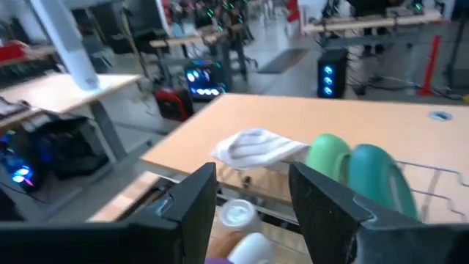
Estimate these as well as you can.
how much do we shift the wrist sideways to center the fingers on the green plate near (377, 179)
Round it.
Maybe 0.24 metres to the right.

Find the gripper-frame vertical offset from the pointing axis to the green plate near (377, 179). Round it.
The gripper should go 0.17 metres down.

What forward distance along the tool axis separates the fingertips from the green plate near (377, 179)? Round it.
0.27 metres.

